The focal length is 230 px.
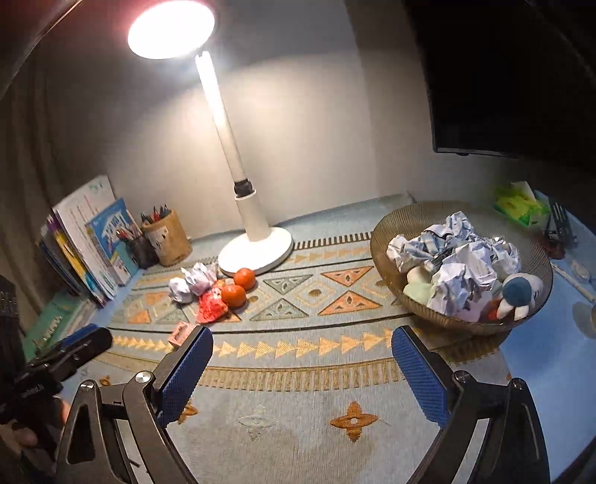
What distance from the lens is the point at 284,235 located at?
47.0 cm

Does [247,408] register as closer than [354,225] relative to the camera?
Yes

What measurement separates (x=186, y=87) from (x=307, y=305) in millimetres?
515

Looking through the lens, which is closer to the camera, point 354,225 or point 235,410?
point 235,410

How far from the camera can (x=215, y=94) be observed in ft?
0.988

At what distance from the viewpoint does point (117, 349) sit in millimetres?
315

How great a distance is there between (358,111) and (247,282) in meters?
0.389

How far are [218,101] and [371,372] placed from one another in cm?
47.0

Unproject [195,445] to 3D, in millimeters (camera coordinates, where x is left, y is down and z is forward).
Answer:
(118, 204, 177)

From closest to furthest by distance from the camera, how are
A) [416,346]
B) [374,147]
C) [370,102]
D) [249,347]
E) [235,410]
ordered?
[416,346]
[235,410]
[249,347]
[370,102]
[374,147]

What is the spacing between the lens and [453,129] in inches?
10.84

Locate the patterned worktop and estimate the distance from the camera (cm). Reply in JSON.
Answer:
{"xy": [298, 402], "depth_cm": 21.2}

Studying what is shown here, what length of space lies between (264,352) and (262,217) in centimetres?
28.1

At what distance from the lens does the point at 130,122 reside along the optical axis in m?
0.381

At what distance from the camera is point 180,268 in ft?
1.643

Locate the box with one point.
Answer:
[182,332]

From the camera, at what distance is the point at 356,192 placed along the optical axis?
47.8 cm

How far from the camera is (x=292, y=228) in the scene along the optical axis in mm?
518

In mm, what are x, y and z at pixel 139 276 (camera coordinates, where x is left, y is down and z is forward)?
(443, 36, 521)
